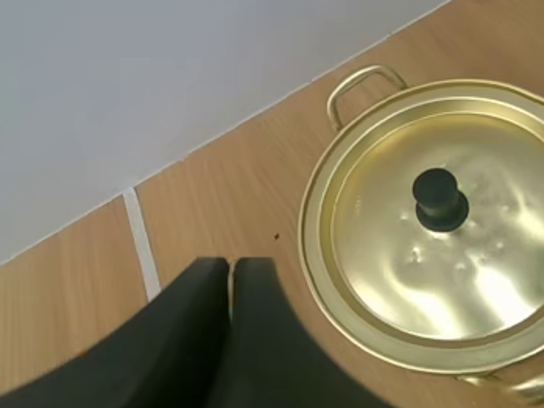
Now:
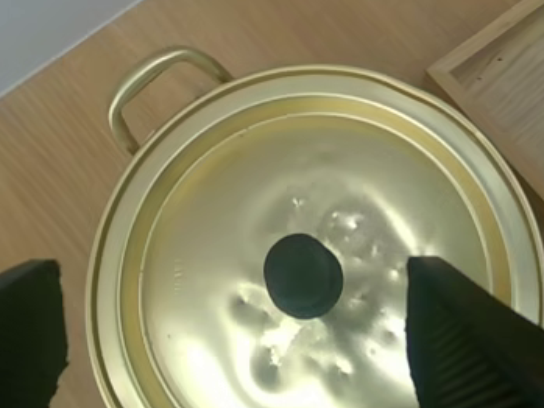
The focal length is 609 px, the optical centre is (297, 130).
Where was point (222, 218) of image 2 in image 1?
[392, 172]
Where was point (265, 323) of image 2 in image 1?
[412, 237]
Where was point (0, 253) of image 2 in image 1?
[242, 213]
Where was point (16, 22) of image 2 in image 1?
[274, 61]
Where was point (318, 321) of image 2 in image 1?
[447, 235]
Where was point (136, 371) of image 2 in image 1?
[325, 259]
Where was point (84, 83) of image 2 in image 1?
[311, 108]
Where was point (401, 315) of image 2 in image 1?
[509, 240]
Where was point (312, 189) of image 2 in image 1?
[455, 156]
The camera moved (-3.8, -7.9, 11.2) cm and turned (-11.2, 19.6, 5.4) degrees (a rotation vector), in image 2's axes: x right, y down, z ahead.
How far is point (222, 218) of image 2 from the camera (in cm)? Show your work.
In image 1: (392, 172)
Lens distortion: small
Corrected for the turn = (392, 172) rotated by (11.2, -19.6, -5.4) degrees = (179, 52)
Shift in y = 52 − 218 = -166 px
Pixels from centre = 52 − 130 = -78 px
Depth = (focal length × move down − pixels from centre × move ahead) / shift = (609 × (-7.9) − (-78) × 11.2) / (-166) = (-4811.1 − (-873.6)) / (-166) = -3937.5 / (-166) = 23.7 cm
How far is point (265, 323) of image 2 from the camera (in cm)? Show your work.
In image 1: (412, 237)
Lens distortion: small
Corrected for the turn = (412, 237) rotated by (11.2, -19.6, -5.4) degrees = (205, 114)
Shift in y = 114 − 323 = -209 px
Pixels from centre = 114 − 130 = -16 px
Depth = (focal length × move down − pixels from centre × move ahead) / shift = (609 × (-7.9) − (-16) × 11.2) / (-209) = (-4811.1 − (-179.2)) / (-209) = -4631.9 / (-209) = 22.2 cm
